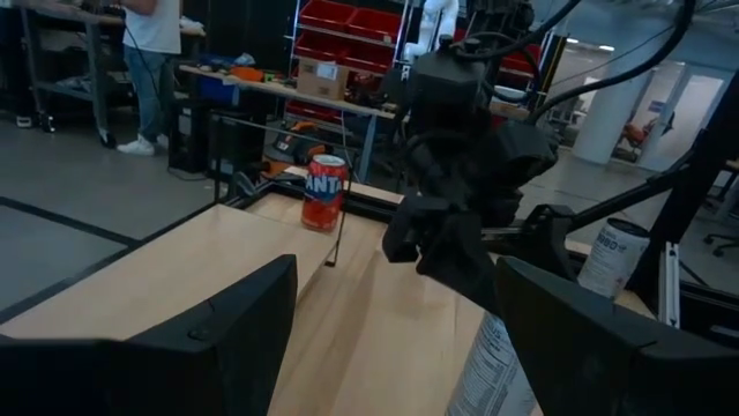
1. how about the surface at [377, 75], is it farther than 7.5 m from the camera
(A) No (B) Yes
A
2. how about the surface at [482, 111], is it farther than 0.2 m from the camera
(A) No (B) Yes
B
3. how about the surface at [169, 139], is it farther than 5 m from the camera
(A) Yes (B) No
B
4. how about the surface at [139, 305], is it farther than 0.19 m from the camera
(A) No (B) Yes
B
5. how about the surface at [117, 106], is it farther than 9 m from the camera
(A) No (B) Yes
A
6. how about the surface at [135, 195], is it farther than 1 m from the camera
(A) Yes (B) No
A
